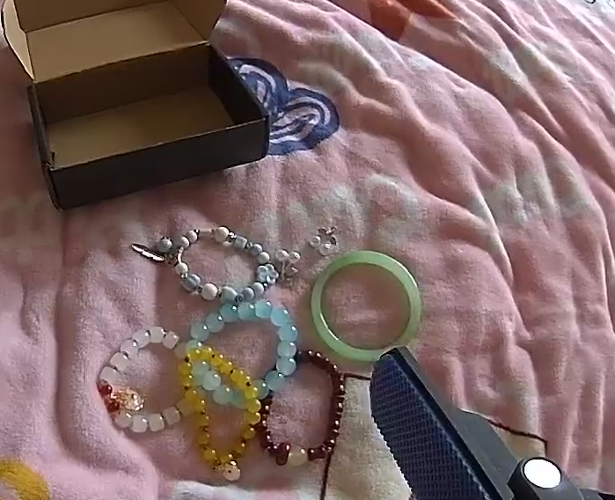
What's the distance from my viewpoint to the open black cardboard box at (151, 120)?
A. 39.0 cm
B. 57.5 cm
A
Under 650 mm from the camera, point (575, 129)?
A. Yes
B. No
A
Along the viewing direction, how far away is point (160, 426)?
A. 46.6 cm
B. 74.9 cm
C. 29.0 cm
C
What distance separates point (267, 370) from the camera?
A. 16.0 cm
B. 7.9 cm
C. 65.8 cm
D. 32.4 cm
D
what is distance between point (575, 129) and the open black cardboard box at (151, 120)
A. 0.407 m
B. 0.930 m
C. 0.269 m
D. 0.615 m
A
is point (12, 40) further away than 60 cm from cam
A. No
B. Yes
A
